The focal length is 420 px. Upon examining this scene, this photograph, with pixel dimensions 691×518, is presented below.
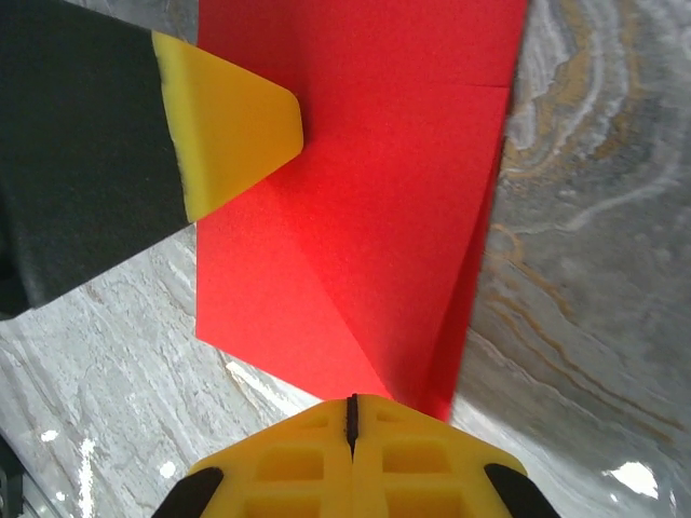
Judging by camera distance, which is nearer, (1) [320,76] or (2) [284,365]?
(1) [320,76]

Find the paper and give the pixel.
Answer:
(367, 194)

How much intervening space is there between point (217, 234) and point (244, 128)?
0.055 meters

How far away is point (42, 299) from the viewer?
0.081 metres

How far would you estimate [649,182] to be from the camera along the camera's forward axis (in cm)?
7.5

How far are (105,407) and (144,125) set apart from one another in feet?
0.592

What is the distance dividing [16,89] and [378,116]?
0.070 metres

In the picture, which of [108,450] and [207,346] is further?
[108,450]

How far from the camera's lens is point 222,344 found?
14.8cm

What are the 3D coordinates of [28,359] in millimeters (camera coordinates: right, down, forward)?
(-189, 60, 248)

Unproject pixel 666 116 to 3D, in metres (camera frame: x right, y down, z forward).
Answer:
(0.055, -0.025, 0.072)

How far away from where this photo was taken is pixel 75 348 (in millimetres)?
212

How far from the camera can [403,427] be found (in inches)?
2.95

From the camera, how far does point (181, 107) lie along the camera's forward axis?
80mm

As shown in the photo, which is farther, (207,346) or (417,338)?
(207,346)

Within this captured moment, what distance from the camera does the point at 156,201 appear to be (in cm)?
8.3

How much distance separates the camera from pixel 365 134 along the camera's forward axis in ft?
0.336
